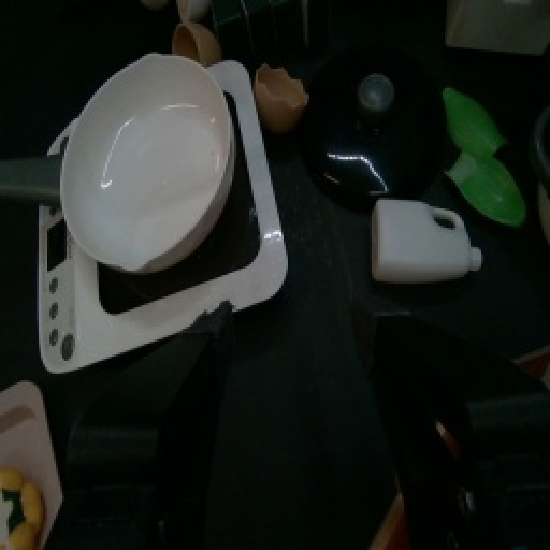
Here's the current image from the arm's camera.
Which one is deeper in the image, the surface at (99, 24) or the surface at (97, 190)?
The surface at (99, 24)
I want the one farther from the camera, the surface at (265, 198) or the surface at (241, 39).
The surface at (241, 39)
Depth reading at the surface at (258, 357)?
10.1 inches
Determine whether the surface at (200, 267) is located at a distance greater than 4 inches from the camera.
Yes
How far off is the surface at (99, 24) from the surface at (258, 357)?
14.2 inches
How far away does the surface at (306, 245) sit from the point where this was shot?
10.8 inches
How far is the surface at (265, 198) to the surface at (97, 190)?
5.2 inches
